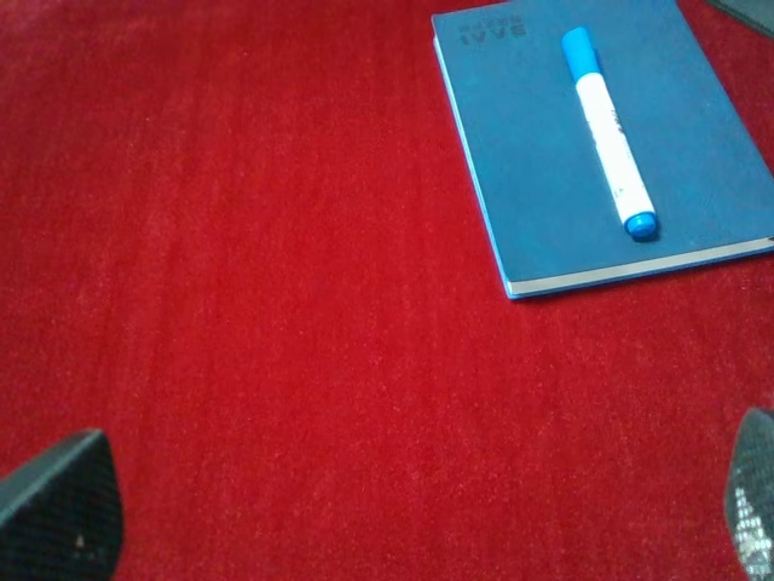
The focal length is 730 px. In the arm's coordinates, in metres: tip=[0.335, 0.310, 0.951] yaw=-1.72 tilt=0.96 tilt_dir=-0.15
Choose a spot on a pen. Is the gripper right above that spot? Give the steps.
Pen: pixel (607, 133)
Going straight down, the gripper lands: below the image
Error right in the image ~ 0.114 m
Error up in the image ~ 0.243 m
Image right, in the arm's axes = (cos(yaw), sin(yaw)) = (cos(-1.72), sin(-1.72)) = (-0.149, -0.989)
Image up, in the arm's axes = (-sin(yaw), cos(yaw)) = (0.989, -0.149)
Move = error right * image right + error up * image up = 0.114 * (-0.149, -0.989) + 0.243 * (0.989, -0.149) = (0.223, -0.149) m
New position = tip + move = (0.335, 0.310) + (0.223, -0.149) = (0.558, 0.161) m
Distance to move = sqrt(0.223**2 + (-0.149)**2) = 0.268 m
Lined up (within 0.02 m)? 0.268 >= 0.02, so no
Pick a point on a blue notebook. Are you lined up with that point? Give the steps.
Blue notebook: pixel (533, 195)
Going straight down, the gripper lands: below the image
Error right in the image ~ 0.075 m
Error up in the image ~ 0.217 m
Image right, in the arm's axes = (cos(yaw), sin(yaw)) = (cos(-1.72), sin(-1.72)) = (-0.149, -0.989)
Image up, in the arm's axes = (-sin(yaw), cos(yaw)) = (0.989, -0.149)
Move = error right * image right + error up * image up = 0.075 * (-0.149, -0.989) + 0.217 * (0.989, -0.149) = (0.203, -0.107) m
New position = tip + move = (0.335, 0.310) + (0.203, -0.107) = (0.538, 0.203) m
Distance to move = sqrt(0.203**2 + (-0.107)**2) = 0.229 m
Lined up (within 0.02 m)? 0.229 >= 0.02, so no
